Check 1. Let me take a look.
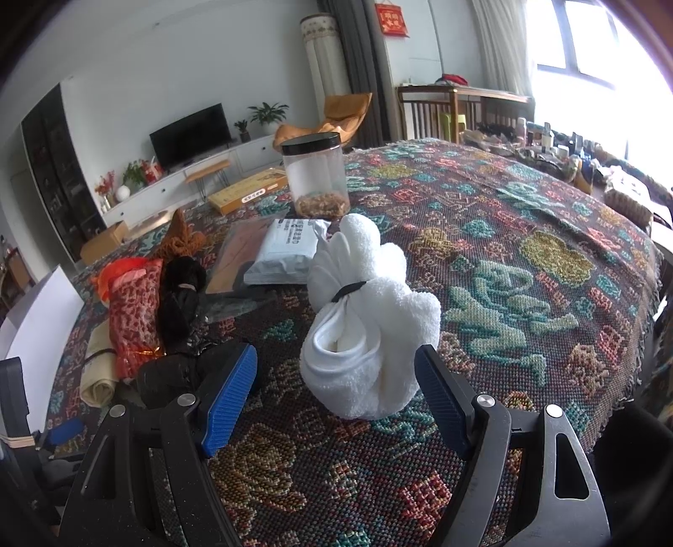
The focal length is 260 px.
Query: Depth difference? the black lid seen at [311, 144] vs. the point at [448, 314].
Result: 9.3 centimeters
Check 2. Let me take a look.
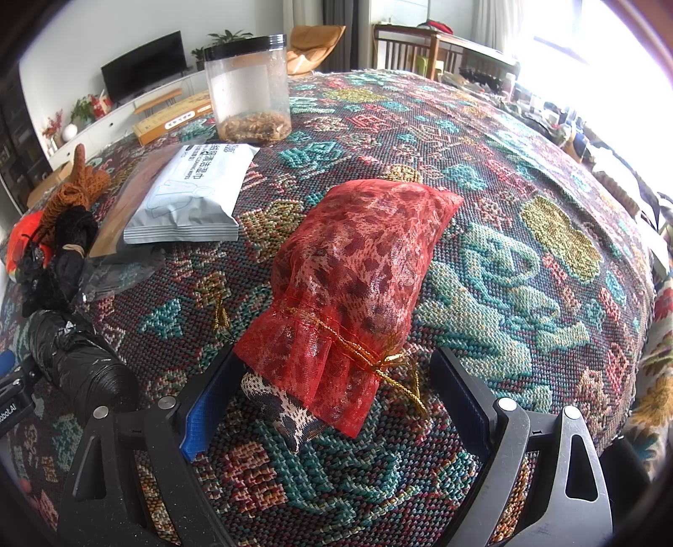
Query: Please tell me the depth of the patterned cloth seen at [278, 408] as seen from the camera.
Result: 6.8 centimeters
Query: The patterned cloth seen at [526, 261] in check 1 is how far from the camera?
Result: 22.5 centimeters
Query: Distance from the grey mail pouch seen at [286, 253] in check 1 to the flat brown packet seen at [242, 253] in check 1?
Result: 8.6 centimeters
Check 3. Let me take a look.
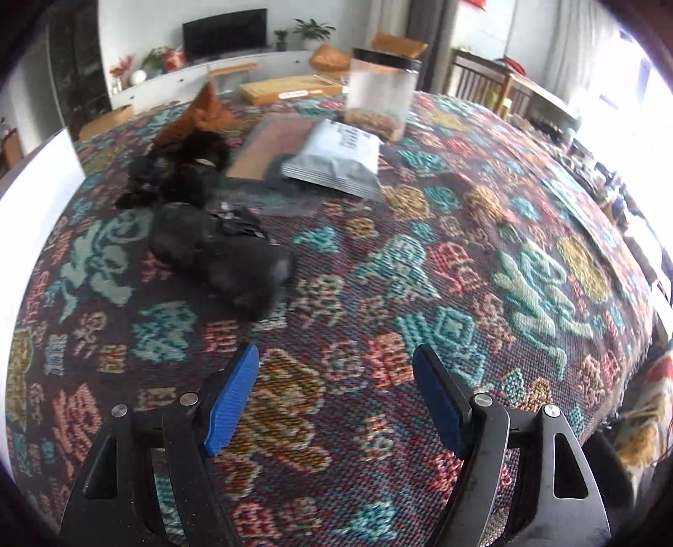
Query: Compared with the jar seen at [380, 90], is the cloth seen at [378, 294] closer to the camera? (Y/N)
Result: Y
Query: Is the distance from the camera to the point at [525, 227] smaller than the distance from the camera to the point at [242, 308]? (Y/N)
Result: N
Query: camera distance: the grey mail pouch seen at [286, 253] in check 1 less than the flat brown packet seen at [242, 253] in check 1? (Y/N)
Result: Y
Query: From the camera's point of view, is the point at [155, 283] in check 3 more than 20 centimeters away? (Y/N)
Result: N
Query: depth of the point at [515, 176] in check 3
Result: 29.4 centimeters
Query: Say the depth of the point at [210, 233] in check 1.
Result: 41.3 centimeters
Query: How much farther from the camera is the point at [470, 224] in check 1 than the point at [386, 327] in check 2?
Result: 21.3 centimeters
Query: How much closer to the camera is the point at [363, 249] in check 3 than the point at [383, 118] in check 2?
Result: 9.1 centimeters
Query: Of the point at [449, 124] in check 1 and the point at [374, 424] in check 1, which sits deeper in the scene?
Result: The point at [449, 124] in check 1
